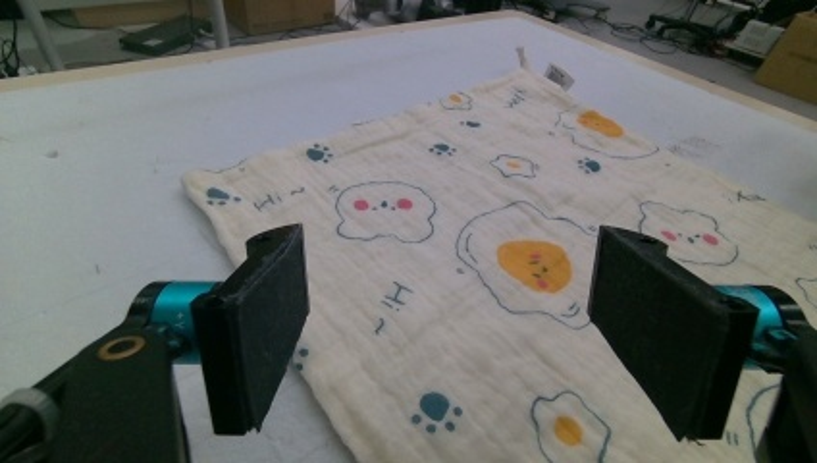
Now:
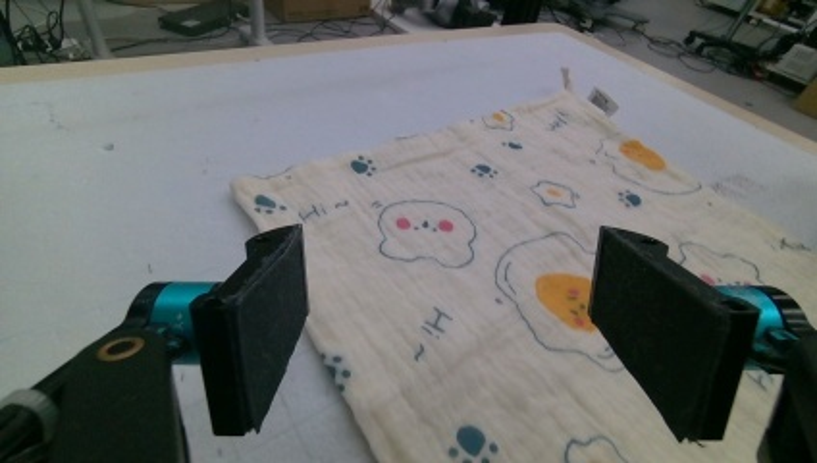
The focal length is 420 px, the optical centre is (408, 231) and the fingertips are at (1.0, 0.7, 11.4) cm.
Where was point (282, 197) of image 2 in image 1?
[236, 189]
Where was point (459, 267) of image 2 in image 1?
[419, 241]
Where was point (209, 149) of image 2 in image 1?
[159, 149]
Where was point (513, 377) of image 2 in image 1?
[476, 342]
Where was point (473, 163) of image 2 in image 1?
[430, 142]
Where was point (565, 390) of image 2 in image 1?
[530, 350]
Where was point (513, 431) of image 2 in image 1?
[477, 393]
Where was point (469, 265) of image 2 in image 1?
[429, 239]
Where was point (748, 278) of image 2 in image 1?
[707, 231]
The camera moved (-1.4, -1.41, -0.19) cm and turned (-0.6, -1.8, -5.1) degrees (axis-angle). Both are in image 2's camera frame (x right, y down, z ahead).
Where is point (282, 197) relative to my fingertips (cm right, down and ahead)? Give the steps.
Same point in image 1: (236, 189)
Lens distortion: small
Corrected for the turn = (236, 189) rotated by (0.6, 1.8, 5.1) degrees = (256, 171)
Disparity in x = 256 - 282 = -26 px
Pixels from centre = 256 - 408 = -152 px
Depth = (focal length * move right - pixels from centre * move ahead) / disparity = (420 * (-1.4) - (-152) * (-0.19)) / (-26) = (-588 - 28.88) / (-26) = -616.88 / (-26) = 23.7 cm
Right of the camera = (x - centre x) * depth / focal length = (282 - 408) * 23.7 / 420 = -7.1 cm
Down from the camera = (y - centre y) * depth / focal length = (197 - 231) * 23.7 / 420 = -1.9 cm
Offset = (right, down, depth) - fingertips = (-7.1, -1.9, 23.7) - (1.0, 0.7, 11.4) = (-8.1, -2.6, 12.3) cm
Between the fingers? no
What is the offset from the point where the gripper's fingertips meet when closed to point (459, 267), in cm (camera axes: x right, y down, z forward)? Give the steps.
Same point in image 1: (419, 241)
Lens distortion: small
Corrected for the turn = (419, 241) rotated by (0.6, 1.8, 5.1) degrees = (431, 238)
Disparity in y = 238 - 267 = -29 px
Pixels from centre = 238 - 231 = 7 px
Depth = (focal length * move down - pixels from centre * move ahead) / disparity = (420 * (-1.41) - 7 * (-0.19)) / (-29) = (-592.2 - (-1.33)) / (-29) = -590.87 / (-29) = 20.4 cm
Right of the camera = (x - centre x) * depth / focal length = (459 - 408) * 20.4 / 420 = 2.5 cm
Down from the camera = (y - centre y) * depth / focal length = (267 - 231) * 20.4 / 420 = 1.7 cm
Offset = (right, down, depth) - fingertips = (2.5, 1.7, 20.4) - (1.0, 0.7, 11.4) = (1.5, 1.0, 9.0) cm
Between the fingers? no
